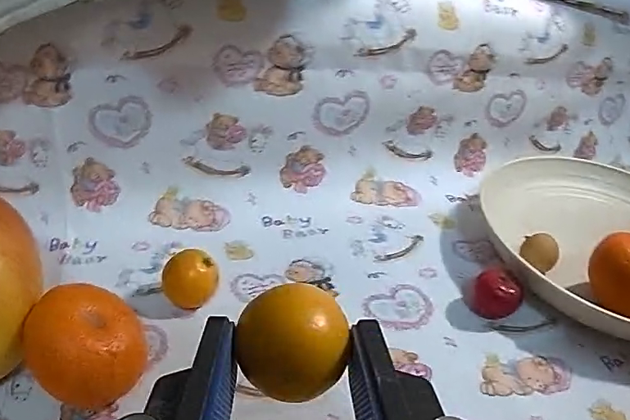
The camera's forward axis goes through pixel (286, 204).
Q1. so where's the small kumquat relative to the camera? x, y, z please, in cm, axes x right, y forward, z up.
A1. (-4.5, 23.0, -3.6)

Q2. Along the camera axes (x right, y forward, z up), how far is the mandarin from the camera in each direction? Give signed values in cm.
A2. (-7.3, 16.8, -5.2)

